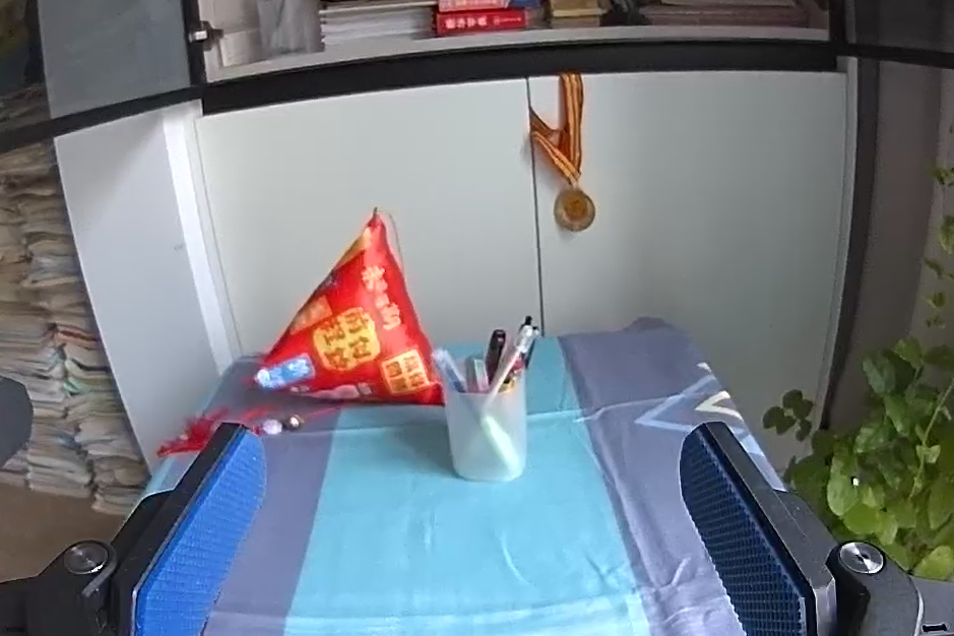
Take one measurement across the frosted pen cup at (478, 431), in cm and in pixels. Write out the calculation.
Real span ≈ 6.7 cm
Edges: (448, 434), (526, 427)
Span in pixels = √((526 - 448)² + (434 - 427)²) = 78 px
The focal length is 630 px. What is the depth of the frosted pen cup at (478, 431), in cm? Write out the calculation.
Depth = focal length · real span / span in pixels = 630 · 6.7 / 78 = 54.1 cm
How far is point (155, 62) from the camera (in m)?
0.80
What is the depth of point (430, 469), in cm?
55.2
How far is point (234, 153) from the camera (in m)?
0.92
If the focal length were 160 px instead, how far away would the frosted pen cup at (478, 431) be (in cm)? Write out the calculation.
Depth = focal length · real span / span in pixels = 160 · 6.7 / 78 = 13.7 cm
